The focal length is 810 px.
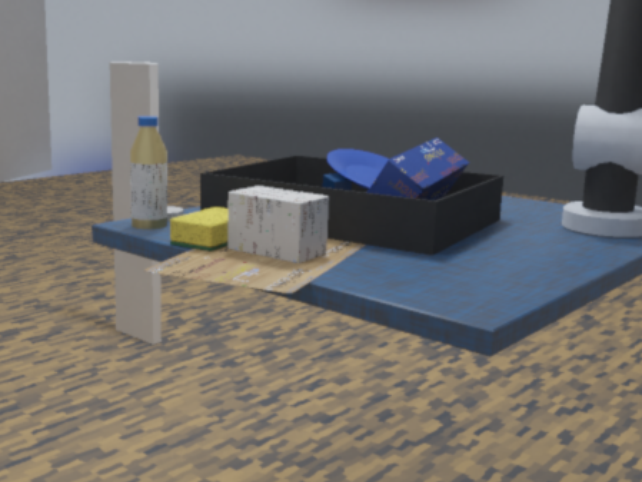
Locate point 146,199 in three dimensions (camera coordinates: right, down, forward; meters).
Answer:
(-0.263, -0.063, 1.203)

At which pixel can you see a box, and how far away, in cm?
[421,172], 120.3 cm

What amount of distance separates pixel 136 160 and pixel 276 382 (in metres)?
1.350

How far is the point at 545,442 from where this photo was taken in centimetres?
212.4

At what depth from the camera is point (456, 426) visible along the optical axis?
2188mm

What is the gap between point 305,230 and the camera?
105.0 cm

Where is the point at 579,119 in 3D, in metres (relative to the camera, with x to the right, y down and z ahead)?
(0.397, -0.187, 1.270)

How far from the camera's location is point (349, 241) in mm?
1176

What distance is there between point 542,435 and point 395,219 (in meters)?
1.256

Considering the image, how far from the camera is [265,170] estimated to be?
144.8cm

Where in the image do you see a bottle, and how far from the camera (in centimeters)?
(149,176), 119.6 centimeters

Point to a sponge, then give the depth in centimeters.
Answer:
(200, 229), 109.2 centimeters

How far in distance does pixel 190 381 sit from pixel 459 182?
1297 millimetres

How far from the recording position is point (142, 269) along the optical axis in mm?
2649

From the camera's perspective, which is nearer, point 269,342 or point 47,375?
point 47,375

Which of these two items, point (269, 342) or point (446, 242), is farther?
point (269, 342)

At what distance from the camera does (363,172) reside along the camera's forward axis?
136.2cm

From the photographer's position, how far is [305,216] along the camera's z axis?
1.045 m

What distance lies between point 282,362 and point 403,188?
1.492m
